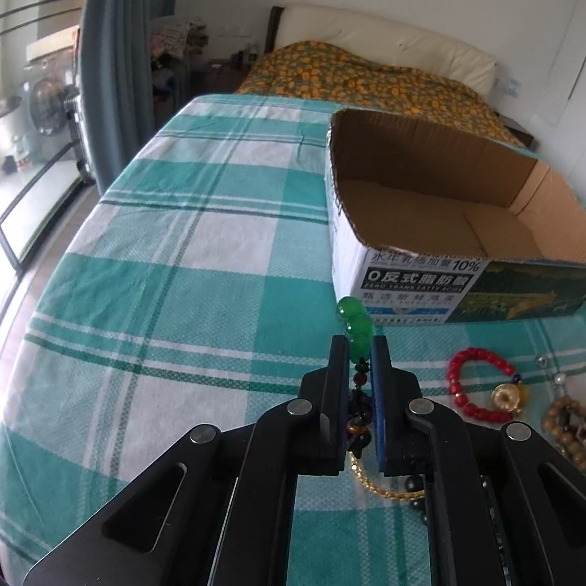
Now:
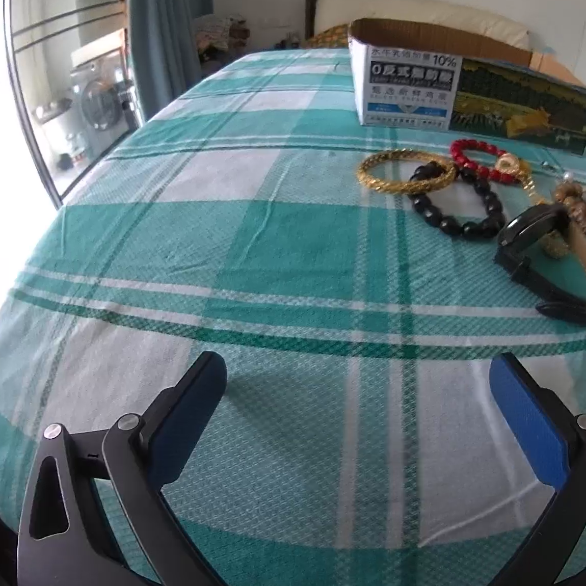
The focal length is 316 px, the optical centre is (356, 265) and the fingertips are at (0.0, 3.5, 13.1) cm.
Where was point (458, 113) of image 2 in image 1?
[461, 309]
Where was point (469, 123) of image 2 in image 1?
[469, 316]
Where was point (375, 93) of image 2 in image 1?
[366, 298]
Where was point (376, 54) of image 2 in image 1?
[379, 259]
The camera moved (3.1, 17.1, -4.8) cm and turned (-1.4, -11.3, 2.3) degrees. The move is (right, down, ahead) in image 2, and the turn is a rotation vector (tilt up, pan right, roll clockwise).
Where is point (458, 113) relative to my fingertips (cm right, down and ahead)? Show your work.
In image 1: (461, 309)
Lens distortion: too large to triangulate
Depth by eye: about 26.6 cm
Right of the camera: about 9.8 cm
Down from the camera: about -14.6 cm
From the fingertips = (right, down, depth) - fingertips = (9.8, -14.6, 26.6) - (0.0, 3.5, 13.1) = (9.8, -18.1, 13.5) cm
Between the fingers? no
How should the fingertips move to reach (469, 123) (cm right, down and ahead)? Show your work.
In image 1: (469, 316)
Lens distortion: too large to triangulate
Depth by eye: about 27.4 cm
Right of the camera: about 11.0 cm
Down from the camera: about -14.0 cm
From the fingertips = (right, down, depth) - fingertips = (11.0, -14.0, 27.4) - (0.0, 3.5, 13.1) = (11.0, -17.5, 14.3) cm
Between the fingers? no
